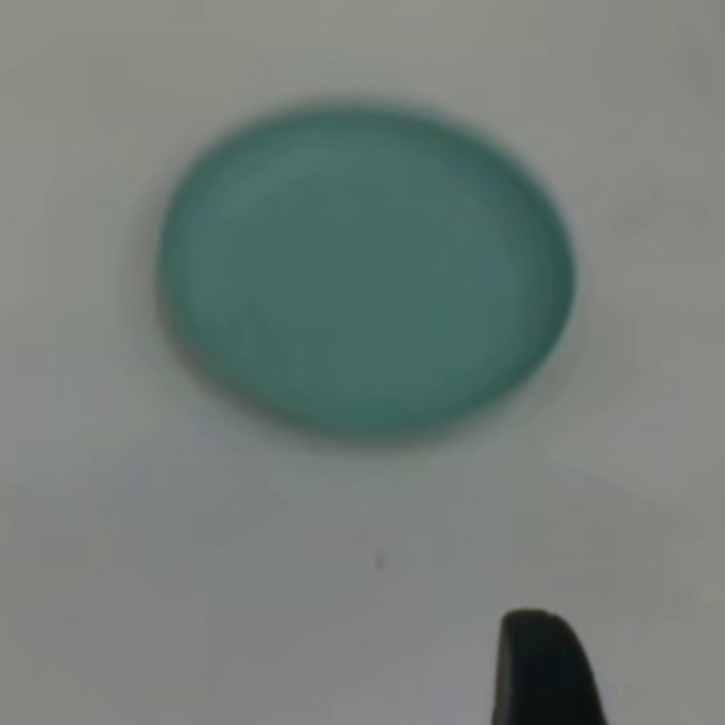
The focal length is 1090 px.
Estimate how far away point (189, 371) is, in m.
0.500
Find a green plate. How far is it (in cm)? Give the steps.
Pixel: (367, 268)
Endpoints: (175, 191), (550, 351)
Span in pixels = sqrt((550 - 175)^2 + (351 - 191)^2) = 408 px
Actual span ≈ 19.5 cm
Depth = focal length * actual span / span in pixels = 1090 * 19.5 / 408 = 52.1 cm
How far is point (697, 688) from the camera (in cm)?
45.3
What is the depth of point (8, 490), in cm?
46.5
